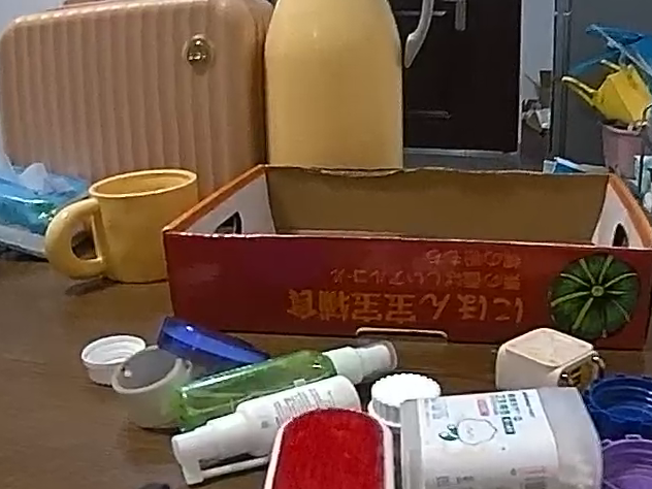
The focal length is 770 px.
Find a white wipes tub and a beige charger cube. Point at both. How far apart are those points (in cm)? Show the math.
White wipes tub: at (499, 460), depth ≈ 30.6 cm
Beige charger cube: at (546, 359), depth ≈ 41.0 cm
Offset across the image ≈ 4.8 cm
Depth offset = 41.0 − 30.6 = 10.4 cm
Distance = √(offset across the image² + depth offset²) = √(4.8² + 10.4²) = 11.5 cm
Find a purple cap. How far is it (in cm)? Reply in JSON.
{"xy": [649, 481], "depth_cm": 32.3}
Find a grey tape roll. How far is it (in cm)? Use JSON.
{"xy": [147, 385], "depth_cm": 41.0}
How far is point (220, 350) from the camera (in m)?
0.407
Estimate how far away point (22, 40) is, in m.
0.695
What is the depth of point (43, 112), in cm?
72.4
